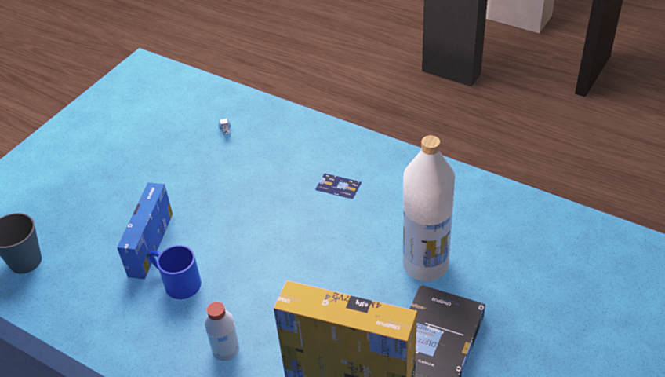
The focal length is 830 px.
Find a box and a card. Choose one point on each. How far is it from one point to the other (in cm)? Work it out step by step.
Box: at (145, 230), depth ≈ 158.1 cm
Card: at (338, 186), depth ≈ 175.2 cm
Gap in the image plane ≈ 37.7 cm
Depth gap = 175.2 - 158.1 = 17.1 cm
Distance = √(gap in the image plane² + depth gap²) = √(37.7² + 17.1²) = 41.4 cm
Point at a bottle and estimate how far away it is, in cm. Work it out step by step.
Position in the image: (427, 213)
Edges: (403, 207), (452, 209)
Size in pixels = √((452 - 403)² + (209 - 207)²) = 49 px
Physical size ≈ 8.6 cm
Depth = focal length · physical size / size in pixels = 830 · 8.6 / 49 = 145.7 cm
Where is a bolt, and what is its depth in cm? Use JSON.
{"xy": [225, 127], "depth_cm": 187.7}
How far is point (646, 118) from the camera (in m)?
2.804
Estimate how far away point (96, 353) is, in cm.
148.8
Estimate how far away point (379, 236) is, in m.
1.649
